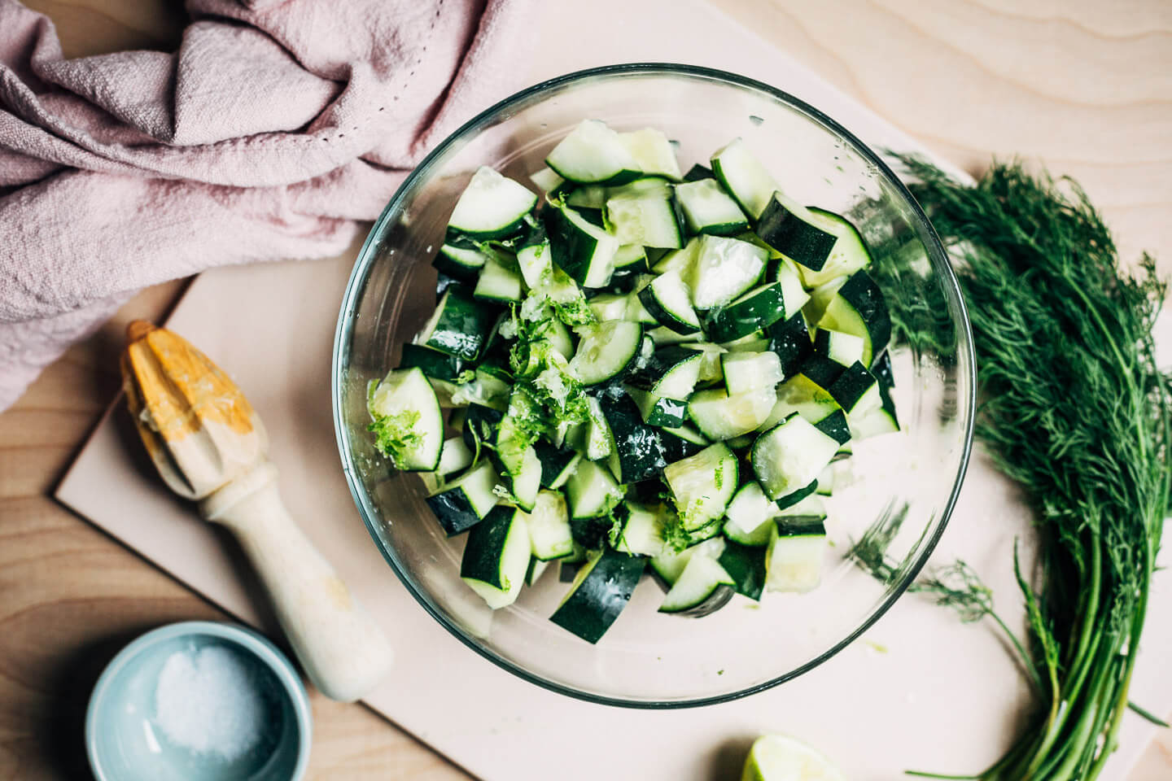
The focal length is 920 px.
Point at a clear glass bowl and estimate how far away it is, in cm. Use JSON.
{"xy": [858, 500], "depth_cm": 37.2}
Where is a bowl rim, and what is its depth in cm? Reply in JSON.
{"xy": [673, 71], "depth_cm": 34.4}
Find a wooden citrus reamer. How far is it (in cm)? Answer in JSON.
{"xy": [249, 503], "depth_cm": 36.3}
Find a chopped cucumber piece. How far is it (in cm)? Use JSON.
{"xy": [497, 556], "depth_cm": 32.2}
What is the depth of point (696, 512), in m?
0.308
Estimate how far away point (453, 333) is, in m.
0.324
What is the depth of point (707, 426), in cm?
32.2
